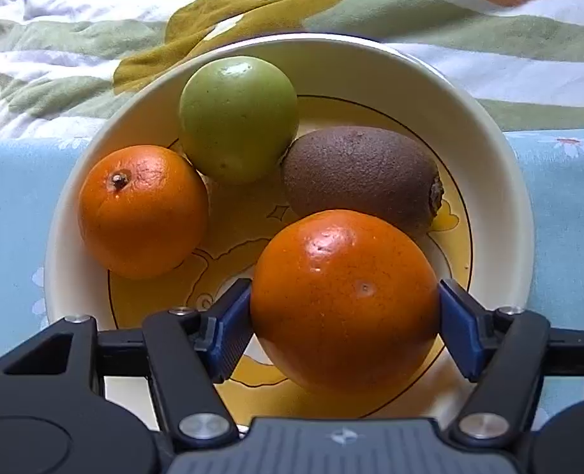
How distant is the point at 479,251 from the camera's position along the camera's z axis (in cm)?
18.0

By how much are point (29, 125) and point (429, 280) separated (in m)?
0.60

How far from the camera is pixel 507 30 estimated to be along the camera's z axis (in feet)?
1.59

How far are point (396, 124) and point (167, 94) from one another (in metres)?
0.12

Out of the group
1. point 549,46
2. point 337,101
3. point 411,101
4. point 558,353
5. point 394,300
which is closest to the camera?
point 558,353

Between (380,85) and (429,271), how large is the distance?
12.2 cm

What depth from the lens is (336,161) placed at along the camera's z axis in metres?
0.18

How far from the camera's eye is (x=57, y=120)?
0.55m

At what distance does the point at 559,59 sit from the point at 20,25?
2.849ft

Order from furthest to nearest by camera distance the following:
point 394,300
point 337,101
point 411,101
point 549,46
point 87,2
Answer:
point 87,2, point 549,46, point 337,101, point 411,101, point 394,300

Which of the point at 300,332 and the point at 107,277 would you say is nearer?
the point at 300,332

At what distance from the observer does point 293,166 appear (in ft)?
0.63

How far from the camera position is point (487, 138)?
0.18 m

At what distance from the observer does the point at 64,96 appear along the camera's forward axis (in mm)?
559

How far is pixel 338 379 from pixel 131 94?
48.8 centimetres

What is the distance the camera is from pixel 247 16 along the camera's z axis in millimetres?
533

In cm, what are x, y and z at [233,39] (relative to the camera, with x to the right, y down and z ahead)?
(-7.1, -22.7, 51.7)

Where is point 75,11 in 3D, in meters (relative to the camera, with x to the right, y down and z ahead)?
(-0.371, -0.359, 0.669)

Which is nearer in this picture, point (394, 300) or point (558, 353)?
point (558, 353)

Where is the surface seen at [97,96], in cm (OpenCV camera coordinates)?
(-25.1, -17.1, 55.2)

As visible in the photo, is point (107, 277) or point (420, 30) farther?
point (420, 30)

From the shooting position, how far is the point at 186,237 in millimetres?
193

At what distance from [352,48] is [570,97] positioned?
0.35m
